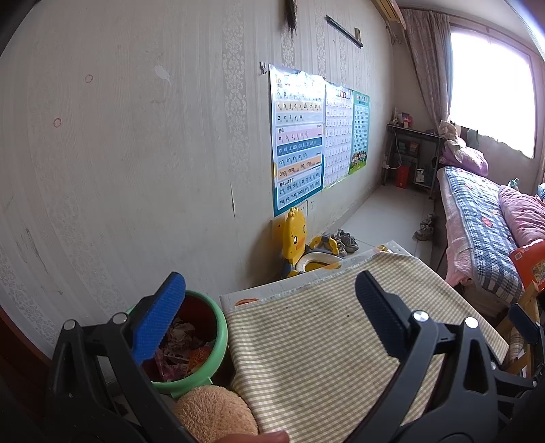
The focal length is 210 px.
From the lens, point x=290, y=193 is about 89.0 cm away.
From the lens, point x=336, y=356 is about 29.7 cm away.
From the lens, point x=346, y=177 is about 134.0 cm away.
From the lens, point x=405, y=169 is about 206.3 cm away.
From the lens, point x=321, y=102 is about 86.1 cm away.
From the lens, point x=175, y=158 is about 47.0 cm away.
